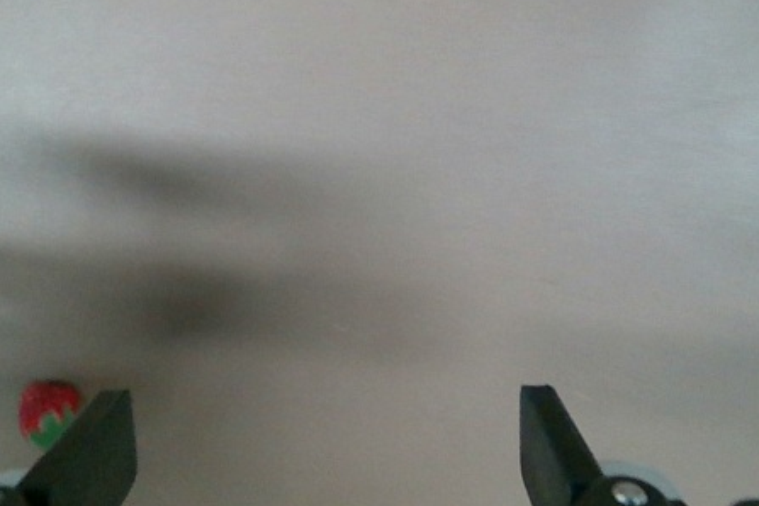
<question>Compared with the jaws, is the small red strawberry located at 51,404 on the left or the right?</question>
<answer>I'm going with left.</answer>
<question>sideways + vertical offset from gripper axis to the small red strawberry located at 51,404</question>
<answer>The gripper should go 157 millimetres left and 92 millimetres down.</answer>
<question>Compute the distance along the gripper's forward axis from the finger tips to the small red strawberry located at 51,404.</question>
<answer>Still 174 millimetres.</answer>
